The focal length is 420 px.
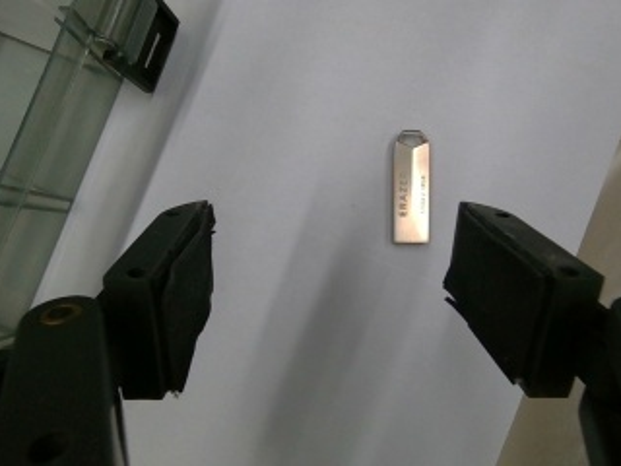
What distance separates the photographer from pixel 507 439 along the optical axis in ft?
0.49

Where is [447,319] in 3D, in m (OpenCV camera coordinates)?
(0.048, 0.030, 0.147)

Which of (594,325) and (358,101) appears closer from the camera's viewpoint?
(594,325)

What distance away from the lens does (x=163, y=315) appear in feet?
0.24

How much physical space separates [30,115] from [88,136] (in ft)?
0.11

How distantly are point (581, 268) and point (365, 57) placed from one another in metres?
0.11

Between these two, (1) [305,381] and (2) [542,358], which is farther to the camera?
(1) [305,381]

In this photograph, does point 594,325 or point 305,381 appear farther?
point 305,381

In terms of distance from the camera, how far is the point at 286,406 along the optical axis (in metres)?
0.14

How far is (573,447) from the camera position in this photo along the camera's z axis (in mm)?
149

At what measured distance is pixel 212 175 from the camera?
14.7 cm

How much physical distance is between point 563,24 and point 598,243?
86mm

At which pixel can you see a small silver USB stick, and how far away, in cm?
(410, 189), 14.5 cm

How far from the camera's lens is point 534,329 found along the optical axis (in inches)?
2.85

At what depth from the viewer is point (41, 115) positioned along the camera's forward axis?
4.26 inches

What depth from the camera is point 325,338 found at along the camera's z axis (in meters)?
0.15

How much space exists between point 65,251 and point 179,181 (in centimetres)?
4.7

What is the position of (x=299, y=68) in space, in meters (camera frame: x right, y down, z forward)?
(-0.004, -0.058, 0.148)
